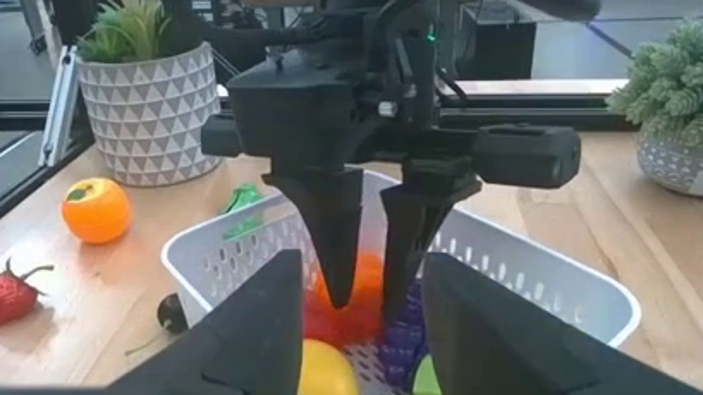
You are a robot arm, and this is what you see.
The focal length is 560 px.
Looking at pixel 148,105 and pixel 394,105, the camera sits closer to pixel 394,105.
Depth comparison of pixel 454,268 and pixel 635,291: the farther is pixel 635,291.
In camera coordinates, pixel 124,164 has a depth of 53.5 cm.
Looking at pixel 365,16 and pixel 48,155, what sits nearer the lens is pixel 365,16.
